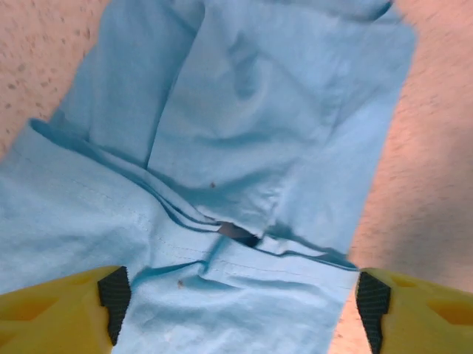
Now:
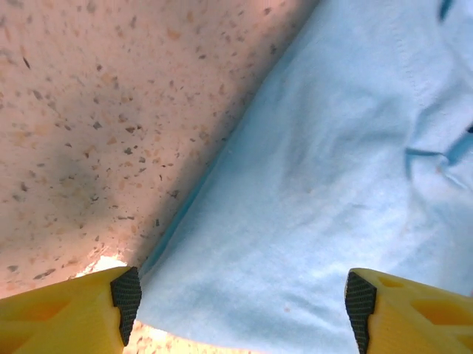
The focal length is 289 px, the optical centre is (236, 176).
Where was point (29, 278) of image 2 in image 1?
out of view
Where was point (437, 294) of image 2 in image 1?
on the gripper
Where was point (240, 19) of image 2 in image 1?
out of view
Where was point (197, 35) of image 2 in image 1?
out of view
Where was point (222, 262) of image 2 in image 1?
out of view
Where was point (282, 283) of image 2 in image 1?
out of view
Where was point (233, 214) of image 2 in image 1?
out of view
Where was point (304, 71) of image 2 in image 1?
[28, 281]
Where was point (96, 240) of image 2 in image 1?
out of view
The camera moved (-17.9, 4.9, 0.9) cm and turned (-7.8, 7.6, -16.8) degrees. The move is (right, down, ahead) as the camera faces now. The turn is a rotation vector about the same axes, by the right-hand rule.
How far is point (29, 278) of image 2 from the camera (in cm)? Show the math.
Same point in image 1: out of view, so can't triangulate
Estimated depth ≈ 10.4 cm
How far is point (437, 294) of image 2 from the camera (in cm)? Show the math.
Same point in image 1: it moves with the camera, so can't triangulate
Estimated depth ≈ 7.0 cm
